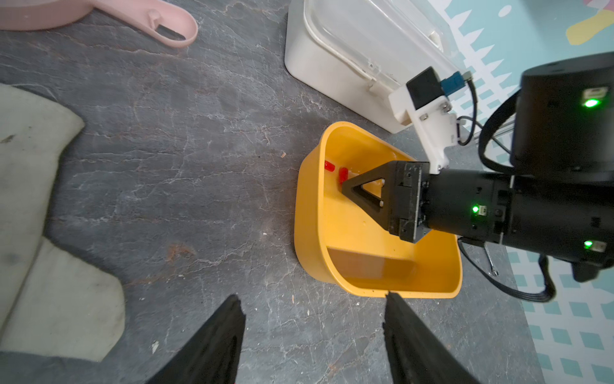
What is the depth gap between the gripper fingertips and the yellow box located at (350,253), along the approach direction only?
Around 14.0 centimetres to go.
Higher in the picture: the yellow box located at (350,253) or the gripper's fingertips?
In the picture, the yellow box located at (350,253) appears higher than the gripper's fingertips.
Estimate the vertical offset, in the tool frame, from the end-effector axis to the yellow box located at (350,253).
The gripper should go 10.2 centimetres down.
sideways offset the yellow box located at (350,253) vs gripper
Something like 5.1 centimetres right.
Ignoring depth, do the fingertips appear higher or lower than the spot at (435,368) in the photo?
In the photo, the fingertips appear higher than the spot at (435,368).
